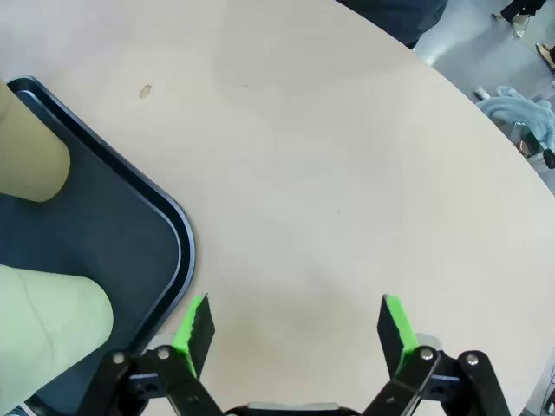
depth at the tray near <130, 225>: 24.5 cm
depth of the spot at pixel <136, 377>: 8.5 cm
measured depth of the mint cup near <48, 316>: 13.0 cm
